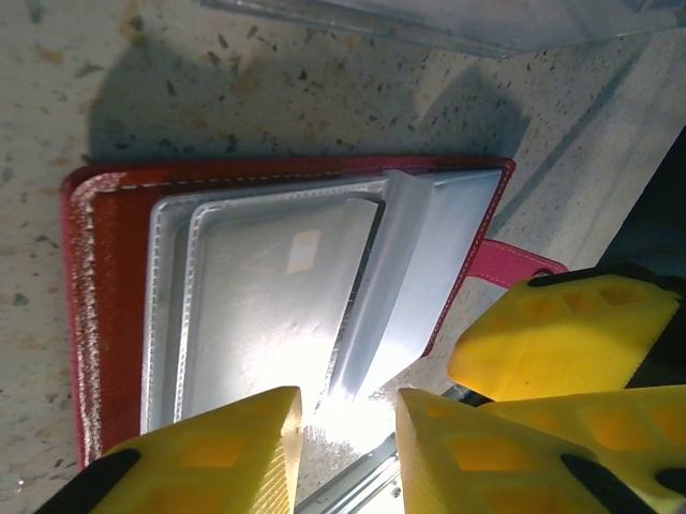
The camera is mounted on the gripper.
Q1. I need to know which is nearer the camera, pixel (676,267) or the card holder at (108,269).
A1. Should be the card holder at (108,269).

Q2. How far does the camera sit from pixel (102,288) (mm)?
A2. Looks like 70 millimetres.

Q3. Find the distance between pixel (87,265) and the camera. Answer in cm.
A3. Roughly 6.7 centimetres from the viewpoint.

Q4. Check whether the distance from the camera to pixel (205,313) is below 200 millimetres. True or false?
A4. True.

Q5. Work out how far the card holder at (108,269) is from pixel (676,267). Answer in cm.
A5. approx 70.1 centimetres

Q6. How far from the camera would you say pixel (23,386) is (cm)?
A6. 7.6 centimetres.

